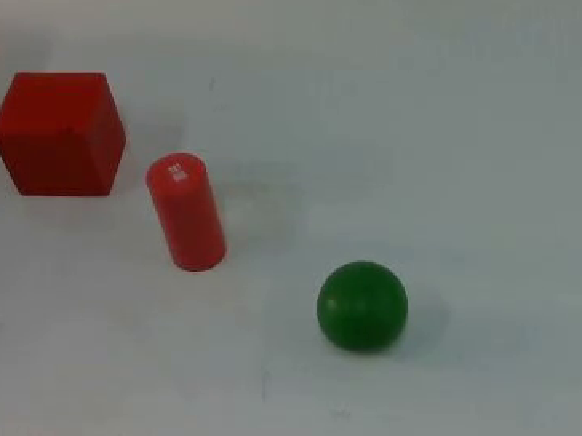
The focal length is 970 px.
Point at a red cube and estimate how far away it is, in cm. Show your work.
Pixel: (56, 130)
Edges: (58, 74), (58, 195)
Size in pixels = 195 - 74 = 121 px
Actual size ~ 6.6 cm
Depth = focal length * actual size / size in pixels = 970 * 6.6 / 121 = 52.9 cm
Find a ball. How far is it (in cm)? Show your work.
Pixel: (362, 297)
Edges: (362, 261), (362, 352)
Size in pixels = 352 - 261 = 91 px
Actual size ~ 4.4 cm
Depth = focal length * actual size / size in pixels = 970 * 4.4 / 91 = 46.9 cm
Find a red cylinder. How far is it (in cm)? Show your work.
Pixel: (178, 178)
Edges: (160, 219), (214, 205)
Size in pixels = sqrt((214 - 160)**2 + (219 - 205)**2) = 56 px
Actual size ~ 2.7 cm
Depth = focal length * actual size / size in pixels = 970 * 2.7 / 56 = 46.8 cm
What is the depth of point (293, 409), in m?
0.46
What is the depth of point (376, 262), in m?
0.52
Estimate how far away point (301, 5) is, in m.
0.67
